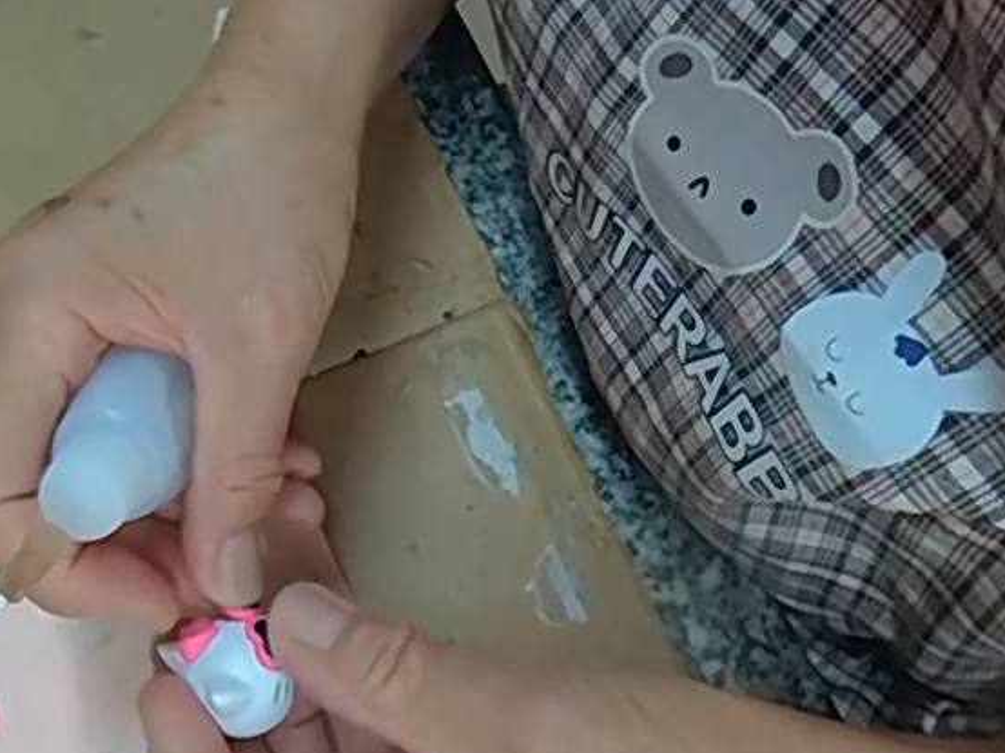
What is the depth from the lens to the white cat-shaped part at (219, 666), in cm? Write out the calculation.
Opposite edges: (194, 619), (281, 725)
True span parallel to the image plane ≈ 2.7 cm
Span in pixels = √((281 - 194)² + (725 - 619)²) = 137 px
Focal length ≈ 1020 px
Distance = focal length · true span / span in pixels = 1020 · 2.7 / 137 = 20.1 cm
